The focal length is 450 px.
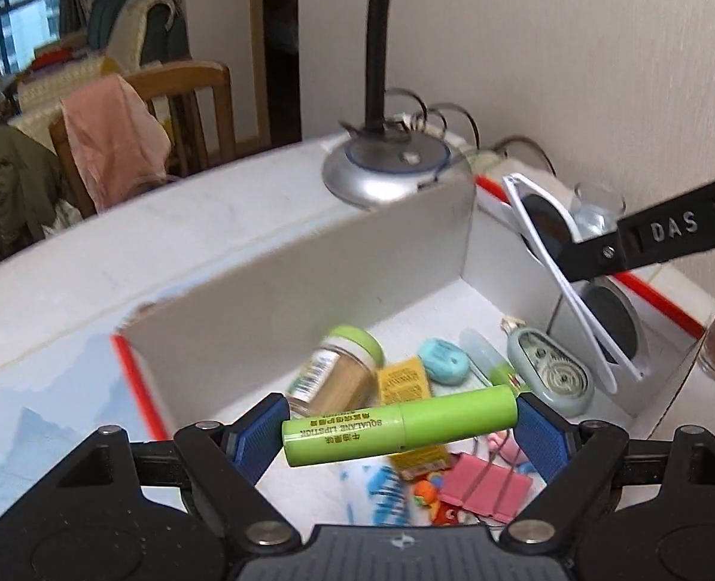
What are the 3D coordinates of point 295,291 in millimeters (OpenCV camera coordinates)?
(-40, 1, 289)

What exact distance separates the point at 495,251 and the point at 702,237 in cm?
25.4

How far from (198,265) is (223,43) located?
1774mm

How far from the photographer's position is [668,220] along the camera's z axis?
10.7cm

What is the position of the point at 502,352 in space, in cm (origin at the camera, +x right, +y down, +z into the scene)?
(11.4, 4.9, 34.0)

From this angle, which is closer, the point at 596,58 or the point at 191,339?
the point at 191,339

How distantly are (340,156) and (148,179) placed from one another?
0.692 metres

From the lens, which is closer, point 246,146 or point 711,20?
point 711,20

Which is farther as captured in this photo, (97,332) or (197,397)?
(97,332)

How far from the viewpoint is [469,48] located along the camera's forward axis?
0.607 metres

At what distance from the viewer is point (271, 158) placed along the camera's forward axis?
57.5cm

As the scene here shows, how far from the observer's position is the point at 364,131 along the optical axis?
0.531 metres

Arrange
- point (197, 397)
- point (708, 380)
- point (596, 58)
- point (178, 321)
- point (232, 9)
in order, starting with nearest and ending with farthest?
point (178, 321) → point (197, 397) → point (708, 380) → point (596, 58) → point (232, 9)

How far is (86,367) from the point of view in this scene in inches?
13.05

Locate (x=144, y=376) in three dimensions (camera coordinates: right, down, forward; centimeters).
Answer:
(-11.2, 4.4, 21.3)

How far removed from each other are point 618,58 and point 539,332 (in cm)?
37.4

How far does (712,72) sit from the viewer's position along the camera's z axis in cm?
33.3

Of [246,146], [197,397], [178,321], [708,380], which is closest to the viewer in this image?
[178,321]

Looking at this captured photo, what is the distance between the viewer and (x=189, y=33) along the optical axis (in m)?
1.615

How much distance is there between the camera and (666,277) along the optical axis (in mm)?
407

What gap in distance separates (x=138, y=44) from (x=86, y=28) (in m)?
2.741

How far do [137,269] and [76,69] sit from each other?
225.6 centimetres

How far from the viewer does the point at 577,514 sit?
0.197 ft
